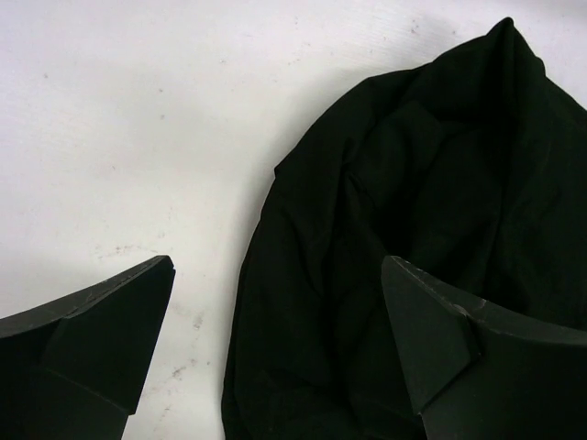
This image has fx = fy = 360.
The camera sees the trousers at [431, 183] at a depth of 28.4 cm.
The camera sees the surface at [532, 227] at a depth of 25.3 cm.
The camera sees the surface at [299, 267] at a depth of 30.7 cm.
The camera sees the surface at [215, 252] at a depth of 32.7 cm.
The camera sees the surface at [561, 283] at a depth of 26.1 cm.
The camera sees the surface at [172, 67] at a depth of 32.5 cm.
